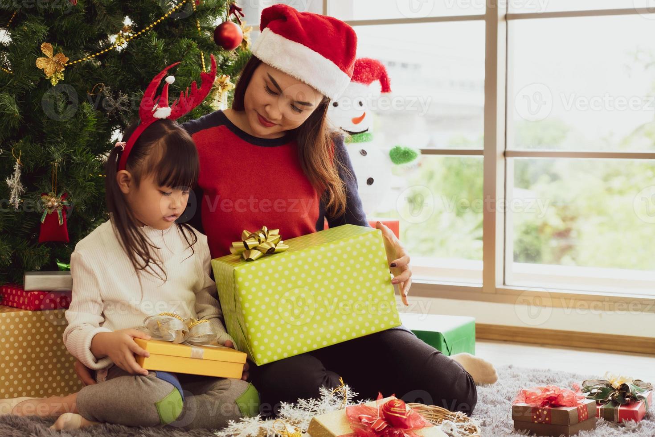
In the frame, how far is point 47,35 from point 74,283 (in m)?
0.66

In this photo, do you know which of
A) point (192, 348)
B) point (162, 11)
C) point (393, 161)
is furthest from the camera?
point (393, 161)

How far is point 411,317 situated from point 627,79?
130 cm

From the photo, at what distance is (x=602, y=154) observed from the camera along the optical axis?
98.2 inches

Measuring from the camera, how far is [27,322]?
5.39 ft

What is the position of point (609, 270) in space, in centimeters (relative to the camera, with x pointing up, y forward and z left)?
(-20, 269, -111)

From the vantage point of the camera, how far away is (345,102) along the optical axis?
2457mm

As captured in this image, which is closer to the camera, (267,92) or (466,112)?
(267,92)

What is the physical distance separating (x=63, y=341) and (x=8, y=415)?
19 centimetres

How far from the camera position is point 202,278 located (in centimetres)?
163

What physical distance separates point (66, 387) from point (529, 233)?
6.11 ft

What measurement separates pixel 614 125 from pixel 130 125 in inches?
71.4

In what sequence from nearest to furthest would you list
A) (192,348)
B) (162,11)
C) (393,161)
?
(192,348)
(162,11)
(393,161)

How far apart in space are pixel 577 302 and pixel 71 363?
1742mm

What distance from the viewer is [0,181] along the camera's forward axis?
1.68 meters

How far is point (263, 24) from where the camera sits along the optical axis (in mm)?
1675

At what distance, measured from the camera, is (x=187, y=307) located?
5.19 ft

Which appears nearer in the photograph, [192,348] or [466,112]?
[192,348]

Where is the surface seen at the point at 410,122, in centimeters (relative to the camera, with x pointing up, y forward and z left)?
(40, 285, -35)

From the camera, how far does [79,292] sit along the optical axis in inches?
57.8

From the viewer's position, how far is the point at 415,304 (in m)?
2.69

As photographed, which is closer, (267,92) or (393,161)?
(267,92)

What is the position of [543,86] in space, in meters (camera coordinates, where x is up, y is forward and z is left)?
(0.52, 2.67, -0.85)
